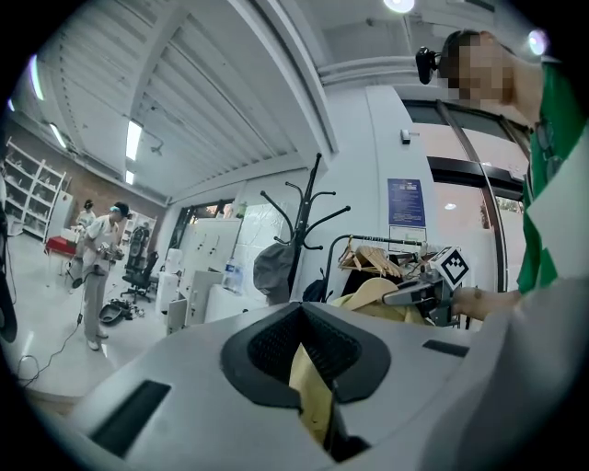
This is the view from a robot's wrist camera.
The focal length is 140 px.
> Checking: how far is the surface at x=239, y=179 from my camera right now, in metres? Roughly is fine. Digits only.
2.1
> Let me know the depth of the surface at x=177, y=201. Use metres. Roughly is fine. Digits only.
3.6
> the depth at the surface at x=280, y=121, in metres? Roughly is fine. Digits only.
1.0
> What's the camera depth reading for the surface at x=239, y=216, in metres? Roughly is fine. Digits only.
1.2
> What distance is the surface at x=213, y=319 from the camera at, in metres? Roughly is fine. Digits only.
0.8
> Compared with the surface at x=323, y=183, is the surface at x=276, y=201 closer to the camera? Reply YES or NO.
NO
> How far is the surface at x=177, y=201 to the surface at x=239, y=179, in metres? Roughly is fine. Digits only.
3.2
